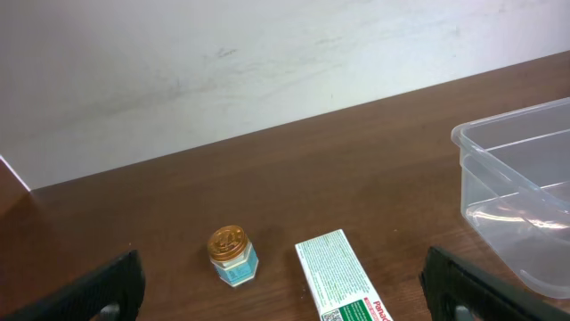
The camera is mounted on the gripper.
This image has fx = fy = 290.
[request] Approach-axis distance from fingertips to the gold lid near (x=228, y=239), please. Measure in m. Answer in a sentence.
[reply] The approach depth from the fingertips to the gold lid near (x=228, y=239) is about 0.153 m.
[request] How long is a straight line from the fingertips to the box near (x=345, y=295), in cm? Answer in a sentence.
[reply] The Euclidean distance from the gripper fingertips to the box near (x=345, y=295) is 15.9 cm.
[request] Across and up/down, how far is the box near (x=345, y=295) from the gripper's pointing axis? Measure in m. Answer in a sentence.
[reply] To center the box near (x=345, y=295) on the tool axis, the gripper moves 0.048 m right and 0.123 m down.
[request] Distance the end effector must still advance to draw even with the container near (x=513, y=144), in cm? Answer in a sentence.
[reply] The forward distance from the fingertips along the approach axis to the container near (x=513, y=144) is 19.1 cm.
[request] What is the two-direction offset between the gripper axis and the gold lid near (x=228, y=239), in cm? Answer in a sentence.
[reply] To center the gold lid near (x=228, y=239) on the tool axis, the gripper moves 5.6 cm left and 12.4 cm down.
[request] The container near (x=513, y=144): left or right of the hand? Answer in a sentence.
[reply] Compared with the jaws, the container near (x=513, y=144) is off to the right.
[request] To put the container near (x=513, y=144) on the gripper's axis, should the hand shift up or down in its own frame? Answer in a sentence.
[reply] In the tool frame, the vertical direction toward the container near (x=513, y=144) is down.
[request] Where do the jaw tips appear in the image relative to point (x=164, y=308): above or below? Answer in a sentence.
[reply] The jaw tips appear above point (x=164, y=308) in the image.
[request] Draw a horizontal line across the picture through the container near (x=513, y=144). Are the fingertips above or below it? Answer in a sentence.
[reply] In the picture, the fingertips are below the container near (x=513, y=144).
